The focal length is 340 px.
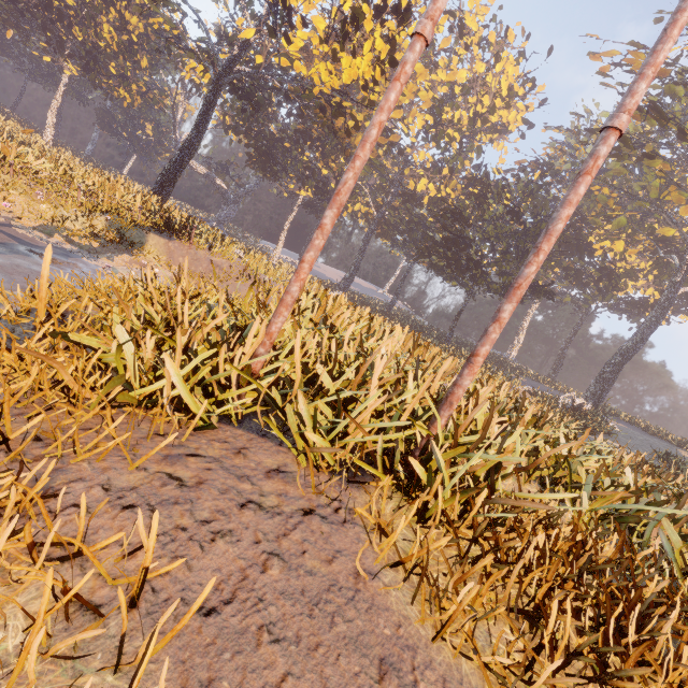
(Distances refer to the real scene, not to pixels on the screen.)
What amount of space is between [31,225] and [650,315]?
39.1m

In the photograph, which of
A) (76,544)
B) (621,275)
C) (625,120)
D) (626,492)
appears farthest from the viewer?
(621,275)

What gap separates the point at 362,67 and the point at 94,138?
7780cm

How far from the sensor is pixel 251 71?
23.0 m

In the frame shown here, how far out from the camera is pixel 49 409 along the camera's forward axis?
2.87 metres

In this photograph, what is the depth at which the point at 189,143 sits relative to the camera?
77.6 feet

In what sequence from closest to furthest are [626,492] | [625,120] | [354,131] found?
[625,120], [626,492], [354,131]

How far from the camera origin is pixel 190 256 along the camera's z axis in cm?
1444

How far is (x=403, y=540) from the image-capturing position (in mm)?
2793

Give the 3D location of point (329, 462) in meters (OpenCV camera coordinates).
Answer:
(-0.14, 1.16, 3.37)

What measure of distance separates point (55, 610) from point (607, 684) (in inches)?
110

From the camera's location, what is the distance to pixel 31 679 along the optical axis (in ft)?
4.00

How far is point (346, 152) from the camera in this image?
30.1 m

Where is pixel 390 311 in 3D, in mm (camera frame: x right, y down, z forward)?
(6882, -4825, 50625)

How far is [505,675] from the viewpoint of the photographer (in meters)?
1.85

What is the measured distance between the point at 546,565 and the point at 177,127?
68.4 meters

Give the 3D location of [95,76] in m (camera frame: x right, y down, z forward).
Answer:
(-27.26, -29.27, 37.69)

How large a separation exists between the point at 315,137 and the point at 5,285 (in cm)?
4458

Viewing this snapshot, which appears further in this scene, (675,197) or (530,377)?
(530,377)

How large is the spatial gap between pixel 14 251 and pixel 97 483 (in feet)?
30.6

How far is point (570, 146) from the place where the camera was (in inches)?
1242

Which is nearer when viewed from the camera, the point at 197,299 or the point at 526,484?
the point at 526,484

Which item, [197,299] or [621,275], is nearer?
[197,299]
